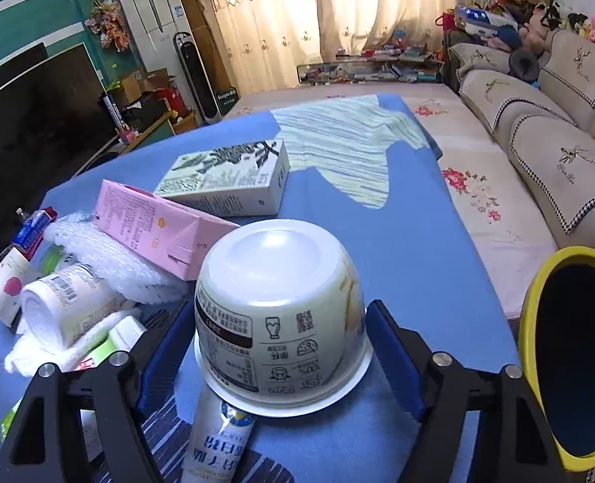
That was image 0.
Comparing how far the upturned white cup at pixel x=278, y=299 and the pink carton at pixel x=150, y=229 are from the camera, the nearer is the upturned white cup.
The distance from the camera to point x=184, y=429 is 5 inches.
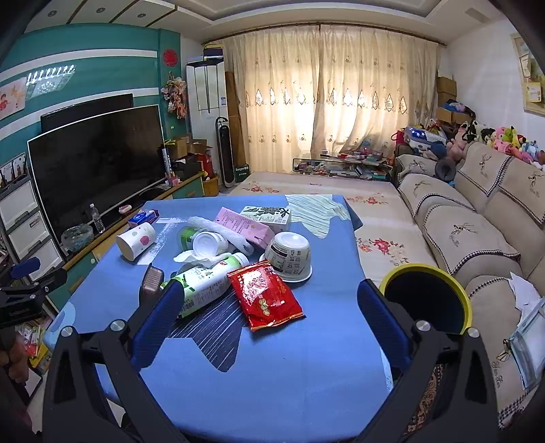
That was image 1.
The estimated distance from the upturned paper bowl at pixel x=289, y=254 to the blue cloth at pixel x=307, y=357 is 6 inches.
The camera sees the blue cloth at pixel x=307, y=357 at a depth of 9 inches.
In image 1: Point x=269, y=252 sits 13 inches from the camera.
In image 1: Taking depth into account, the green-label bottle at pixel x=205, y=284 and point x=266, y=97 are 115 inches apart.
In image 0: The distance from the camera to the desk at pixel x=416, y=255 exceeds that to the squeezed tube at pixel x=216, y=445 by 3 inches.
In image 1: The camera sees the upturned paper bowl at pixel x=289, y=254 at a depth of 13 inches.
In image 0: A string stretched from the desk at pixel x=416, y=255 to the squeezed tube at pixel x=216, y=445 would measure 6 inches.
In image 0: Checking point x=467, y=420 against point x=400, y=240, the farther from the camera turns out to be point x=400, y=240.
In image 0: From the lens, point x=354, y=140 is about 10 inches away.
